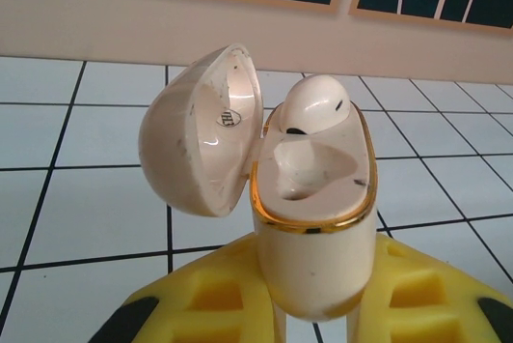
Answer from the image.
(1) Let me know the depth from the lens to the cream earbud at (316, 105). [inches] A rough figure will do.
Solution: 3 in
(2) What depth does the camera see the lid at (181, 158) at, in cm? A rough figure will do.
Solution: 7 cm
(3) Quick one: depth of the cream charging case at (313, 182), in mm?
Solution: 73 mm
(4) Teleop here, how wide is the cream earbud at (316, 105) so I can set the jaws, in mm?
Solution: 15 mm
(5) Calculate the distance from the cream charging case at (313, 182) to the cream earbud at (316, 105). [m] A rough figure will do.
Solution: 0.02 m
